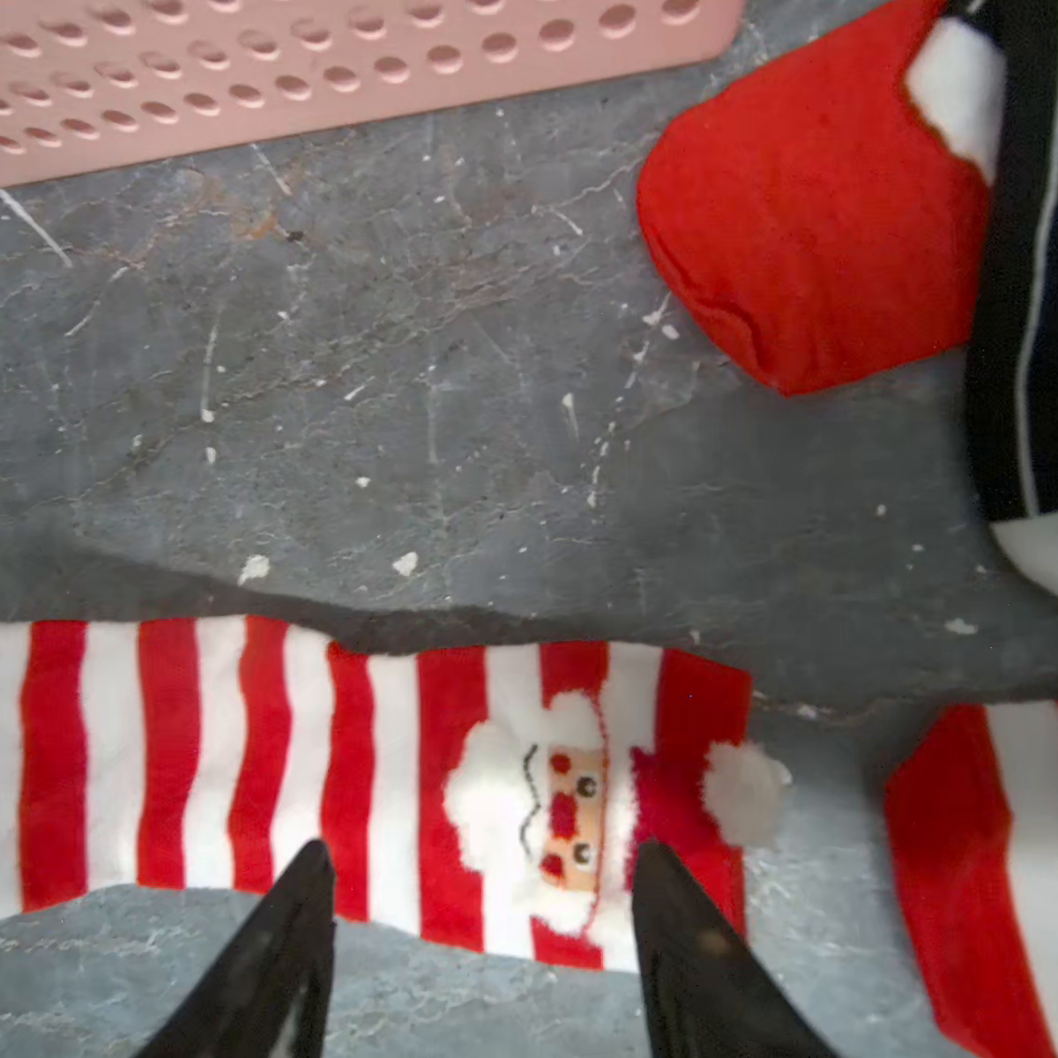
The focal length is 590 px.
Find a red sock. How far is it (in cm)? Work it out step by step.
Pixel: (809, 207)
Edges: (774, 61), (876, 371)
Size in the image = sqrt((876 - 774)**2 + (371 - 61)**2) = 326 px
Actual size ~ 8.0 cm
Depth = focal length * actual size / size in the image = 590 * 8.0 / 326 = 14.5 cm
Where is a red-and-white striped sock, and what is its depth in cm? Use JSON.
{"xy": [51, 762], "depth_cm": 16.7}
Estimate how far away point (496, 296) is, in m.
0.17
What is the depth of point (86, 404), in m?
0.21
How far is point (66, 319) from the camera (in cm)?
21.1
